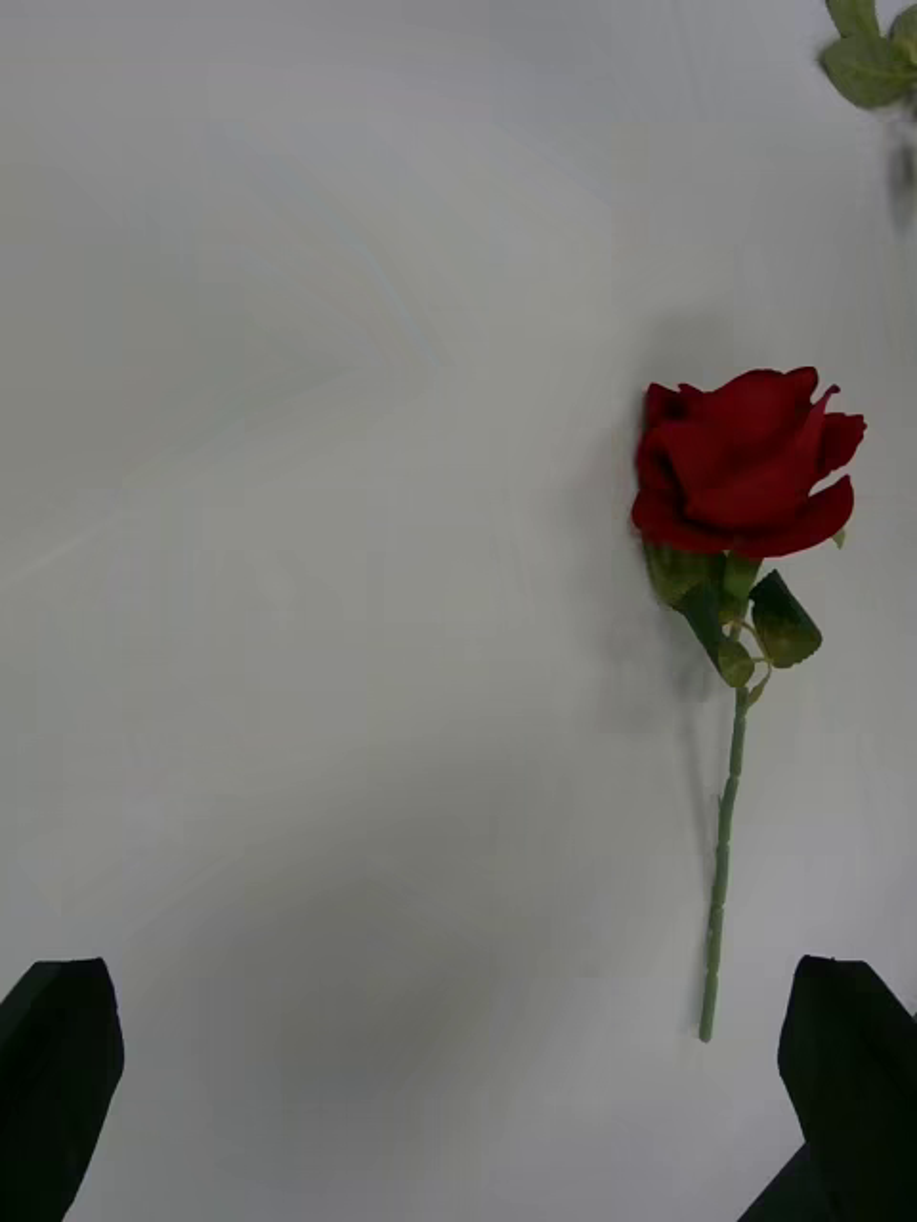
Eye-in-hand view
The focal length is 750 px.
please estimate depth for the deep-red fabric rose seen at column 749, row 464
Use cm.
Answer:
That's 28.1 cm.
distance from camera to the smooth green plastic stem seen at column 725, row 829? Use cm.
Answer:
Somewhere near 35.4 cm.
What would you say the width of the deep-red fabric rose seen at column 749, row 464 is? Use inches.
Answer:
Approximately 3.0 in.
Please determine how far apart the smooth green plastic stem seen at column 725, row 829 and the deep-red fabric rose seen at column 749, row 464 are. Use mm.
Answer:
Somewhere around 176 mm.
